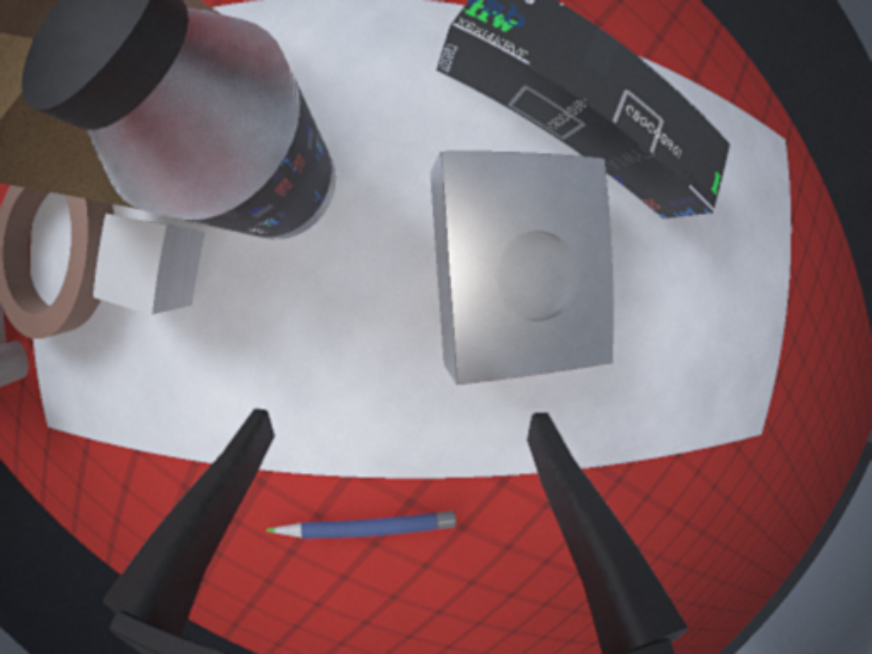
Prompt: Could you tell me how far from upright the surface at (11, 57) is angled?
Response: about 90 degrees

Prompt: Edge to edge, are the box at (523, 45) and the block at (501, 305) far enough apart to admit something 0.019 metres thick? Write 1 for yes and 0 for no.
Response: 0

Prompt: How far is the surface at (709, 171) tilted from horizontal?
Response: about 0 degrees

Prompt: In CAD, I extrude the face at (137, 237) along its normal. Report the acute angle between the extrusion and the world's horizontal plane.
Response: about 90 degrees

